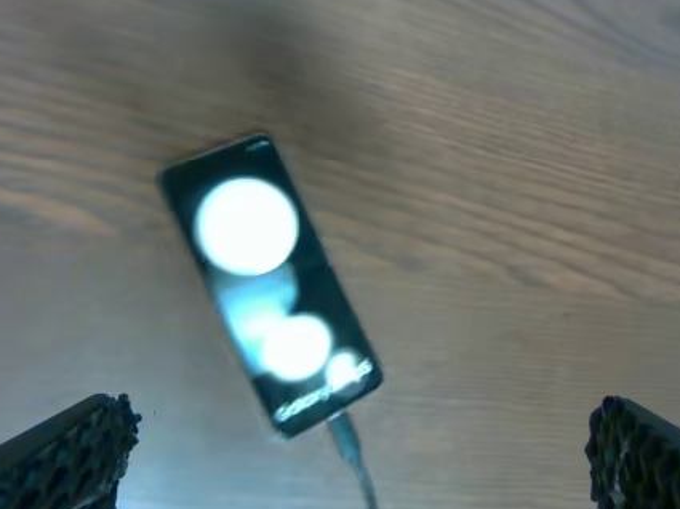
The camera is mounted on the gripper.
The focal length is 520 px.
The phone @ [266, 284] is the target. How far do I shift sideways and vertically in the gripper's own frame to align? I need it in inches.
Shift 2.1 inches left and 3.0 inches down.

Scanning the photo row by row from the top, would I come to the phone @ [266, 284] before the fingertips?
Yes.

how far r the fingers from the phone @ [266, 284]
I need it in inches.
Looks like 8.0 inches.

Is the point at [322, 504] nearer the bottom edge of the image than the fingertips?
Yes.

